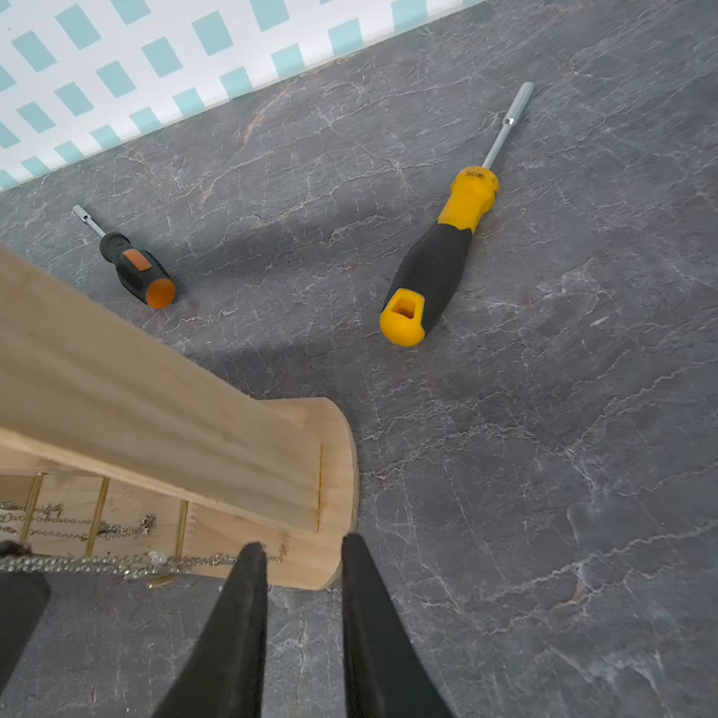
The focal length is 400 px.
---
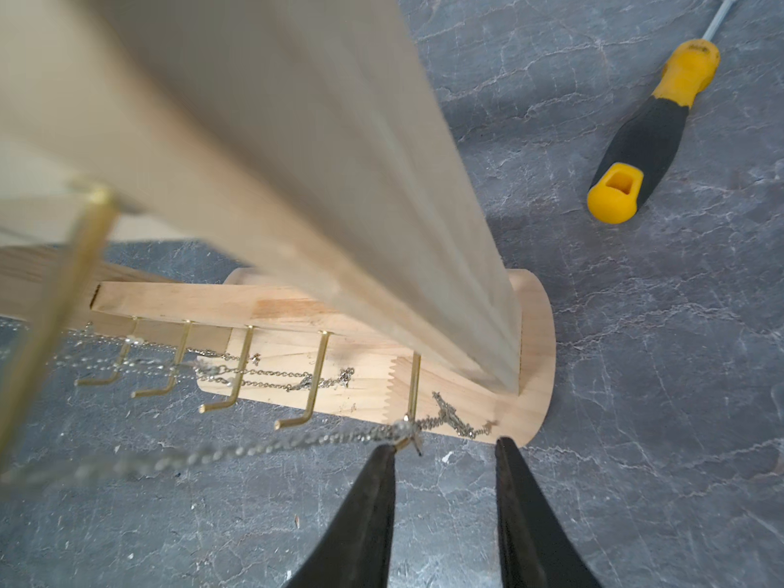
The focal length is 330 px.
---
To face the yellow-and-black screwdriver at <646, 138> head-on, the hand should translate 4.2 in to the right and 2.9 in up.
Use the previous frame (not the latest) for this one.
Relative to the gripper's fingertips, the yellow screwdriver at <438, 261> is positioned 2.9 in to the right, 1.1 in up and 6.1 in forward.
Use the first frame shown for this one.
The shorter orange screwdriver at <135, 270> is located 10.5 in from the end effector's fingertips.
